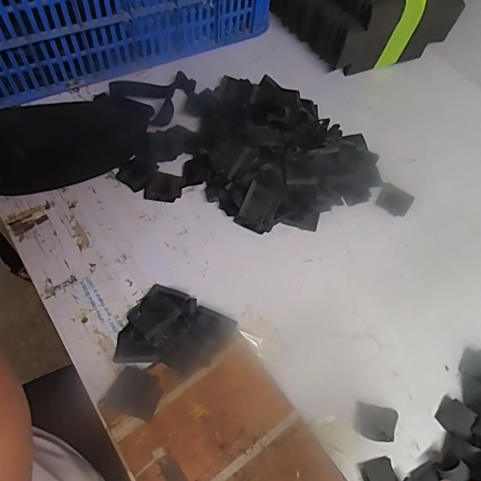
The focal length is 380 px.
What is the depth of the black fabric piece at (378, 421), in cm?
44.4
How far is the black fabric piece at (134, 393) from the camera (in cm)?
43.9
